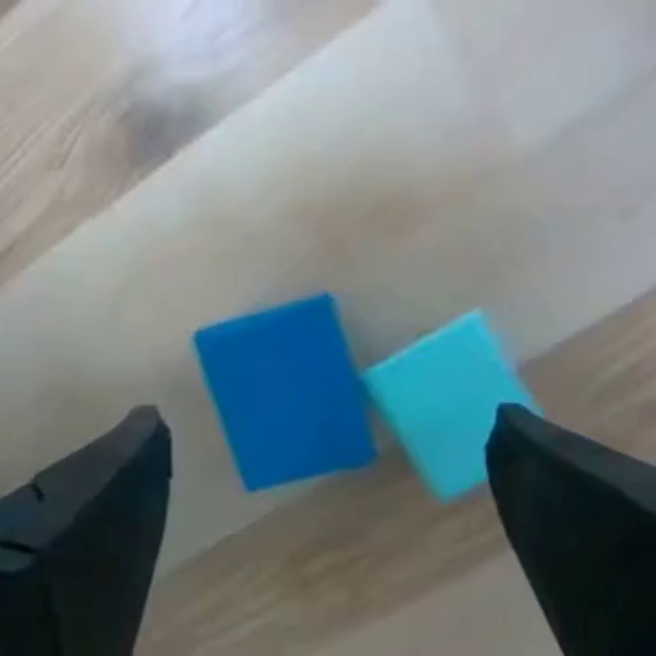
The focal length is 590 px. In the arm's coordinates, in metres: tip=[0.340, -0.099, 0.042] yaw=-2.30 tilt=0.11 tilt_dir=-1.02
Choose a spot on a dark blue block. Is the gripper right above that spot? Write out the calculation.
Dark blue block: at (283, 390)
Where the gripper would land: (317, 399)
Offset right in the image ≈ -0.008 m
Offset up in the image ≈ 0.003 m
Image right, in the arm's axes = (cos(yaw), sin(yaw)) = (cos(-2.30), sin(-2.30)) = (-0.666, -0.746)
Image up, in the arm's axes = (-sin(yaw), cos(yaw)) = (0.746, -0.666)
Move = offset right · image right + offset up · image up = -0.008 · (-0.666, -0.746) + 0.003 · (0.746, -0.666) = (0.008, 0.004) m
Goal = tip + move = (0.340, -0.099) + (0.008, 0.004) = (0.348, -0.095) m
Length of the move = √(0.008² + 0.004²) = 0.009 m
Lined up (within 0.02 m)? 0.009 < 0.02, so yes
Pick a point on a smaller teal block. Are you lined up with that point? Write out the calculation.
Smaller teal block: at (447, 401)
Where the gripper would land: (317, 399)
Offset right in the image ≈ 0.029 m
Offset up in the image ≈ -0.001 m
Image right, in the arm's axes = (cos(yaw), sin(yaw)) = (cos(-2.30), sin(-2.30)) = (-0.666, -0.746)
Image up, in the arm's axes = (-sin(yaw), cos(yaw)) = (0.746, -0.666)
Move = offset right · image right + offset up · image up = 0.029 · (-0.666, -0.746) + (-0.001) · (0.746, -0.666) = (-0.020, -0.021) m
Goal = tip + move = (0.340, -0.099) + (-0.020, -0.021) = (0.320, -0.120) m
Length of the move = √((-0.020)² + (-0.021)²) = 0.029 m
Lined up (within 0.02 m)? 0.029 ≥ 0.02, so no
